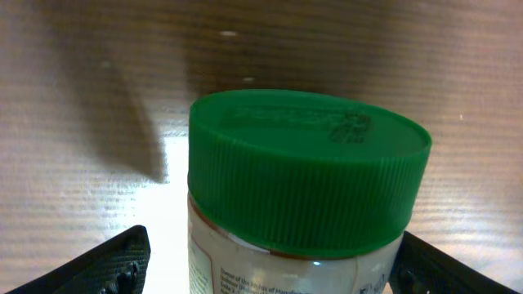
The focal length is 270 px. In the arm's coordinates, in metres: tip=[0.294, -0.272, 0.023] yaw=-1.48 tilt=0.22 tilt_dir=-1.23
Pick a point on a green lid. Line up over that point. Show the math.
Green lid: pixel (307, 159)
Going straight down, the gripper lands at: (246, 192)
Error right in the image ≈ 0.005 m
Error up in the image ≈ 0.044 m
Image right, in the arm's axes = (cos(yaw), sin(yaw)) = (cos(-1.48), sin(-1.48)) = (0.091, -0.996)
Image up, in the arm's axes = (-sin(yaw), cos(yaw)) = (0.996, 0.091)
Move = error right * image right + error up * image up = 0.005 * (0.091, -0.996) + 0.044 * (0.996, 0.091) = (0.044, -0.001) m
Target = tip + move = (0.294, -0.272) + (0.044, -0.001) = (0.338, -0.273) m
Length of the move = sqrt(0.044^2 + (-0.001)^2) = 0.044 m
Lined up already (within 0.02 m)? 0.044 >= 0.02, so no
